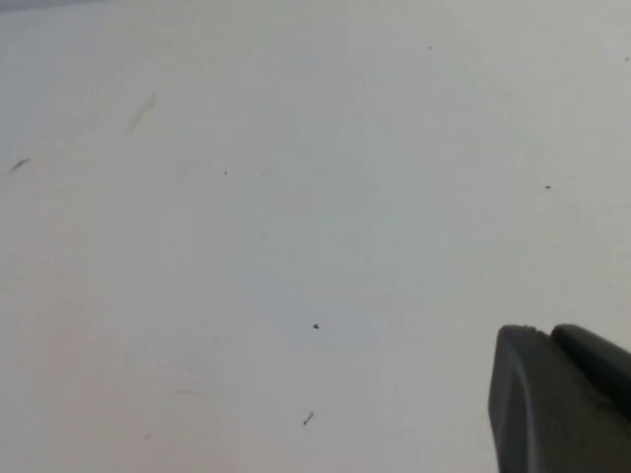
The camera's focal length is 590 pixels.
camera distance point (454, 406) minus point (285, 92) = -6.6 inches
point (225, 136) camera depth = 15.4 inches
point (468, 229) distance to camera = 12.4 inches
